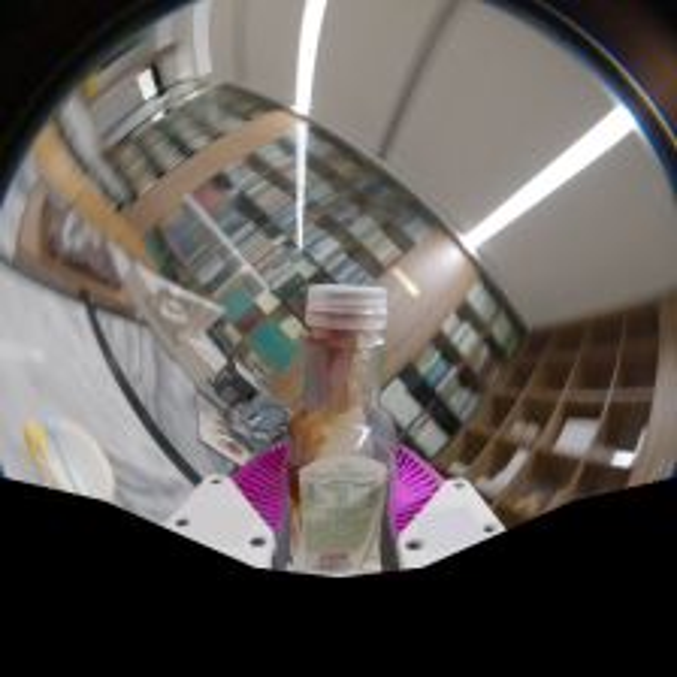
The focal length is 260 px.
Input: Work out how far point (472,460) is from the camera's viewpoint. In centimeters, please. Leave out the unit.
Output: 236.9
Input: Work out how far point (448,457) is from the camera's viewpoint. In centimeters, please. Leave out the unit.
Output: 236.1
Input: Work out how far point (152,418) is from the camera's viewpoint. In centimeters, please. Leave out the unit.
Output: 44.4
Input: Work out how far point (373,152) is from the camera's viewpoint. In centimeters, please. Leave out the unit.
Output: 266.8
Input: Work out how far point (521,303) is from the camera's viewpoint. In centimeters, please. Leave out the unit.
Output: 268.4
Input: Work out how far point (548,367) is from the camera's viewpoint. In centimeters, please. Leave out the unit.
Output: 209.8
